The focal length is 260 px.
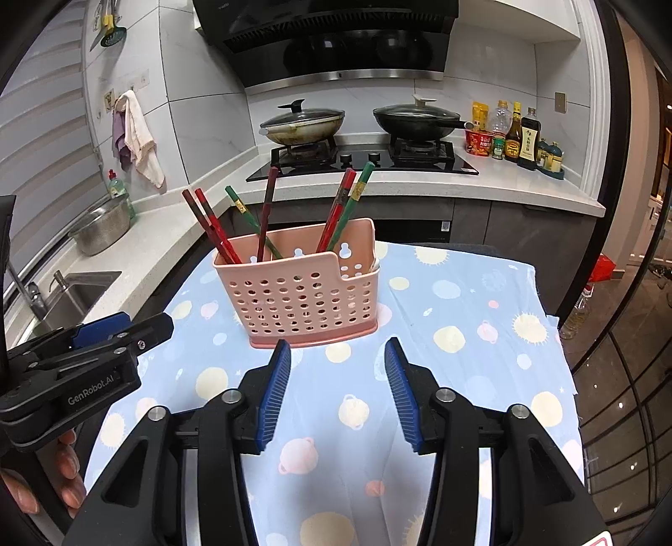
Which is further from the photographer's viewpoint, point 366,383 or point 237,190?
point 237,190

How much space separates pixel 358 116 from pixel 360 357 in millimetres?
1105

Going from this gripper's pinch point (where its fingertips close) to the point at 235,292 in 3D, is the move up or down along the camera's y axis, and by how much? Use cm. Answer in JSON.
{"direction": "up", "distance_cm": 2.5}

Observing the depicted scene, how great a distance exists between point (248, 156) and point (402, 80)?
798mm

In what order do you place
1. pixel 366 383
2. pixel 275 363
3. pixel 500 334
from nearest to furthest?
pixel 275 363
pixel 366 383
pixel 500 334

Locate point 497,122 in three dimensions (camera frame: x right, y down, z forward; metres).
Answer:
(0.721, -0.720, 0.844)

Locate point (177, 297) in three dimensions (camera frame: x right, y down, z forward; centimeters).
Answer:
(-31.7, 3.0, 44.8)

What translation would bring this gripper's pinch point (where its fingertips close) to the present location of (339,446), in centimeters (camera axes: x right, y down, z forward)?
(0.1, 13.9, 11.1)

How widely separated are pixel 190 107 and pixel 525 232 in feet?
3.92

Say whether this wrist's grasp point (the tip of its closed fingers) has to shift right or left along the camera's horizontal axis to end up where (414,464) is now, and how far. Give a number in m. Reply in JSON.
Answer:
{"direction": "right", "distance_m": 0.079}

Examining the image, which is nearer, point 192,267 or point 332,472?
point 332,472

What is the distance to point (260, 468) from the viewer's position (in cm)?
22.0

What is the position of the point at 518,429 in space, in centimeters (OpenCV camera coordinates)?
(5.6, 4.5, 5.6)

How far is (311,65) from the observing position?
0.81 metres

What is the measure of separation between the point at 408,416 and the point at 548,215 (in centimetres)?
89.5

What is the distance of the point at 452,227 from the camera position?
72.2 centimetres

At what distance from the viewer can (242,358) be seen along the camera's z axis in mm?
338

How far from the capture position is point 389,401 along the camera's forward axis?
27.5cm

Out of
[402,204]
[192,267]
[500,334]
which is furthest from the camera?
[402,204]

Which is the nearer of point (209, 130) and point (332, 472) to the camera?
point (332, 472)

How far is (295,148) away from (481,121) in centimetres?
85.5

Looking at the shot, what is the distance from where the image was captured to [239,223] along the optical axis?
0.79 m

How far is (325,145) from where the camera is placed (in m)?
0.90

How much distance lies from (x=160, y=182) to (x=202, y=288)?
0.54 meters

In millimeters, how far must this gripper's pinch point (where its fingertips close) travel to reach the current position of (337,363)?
206

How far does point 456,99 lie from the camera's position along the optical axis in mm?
886

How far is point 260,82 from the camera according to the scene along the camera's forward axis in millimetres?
877
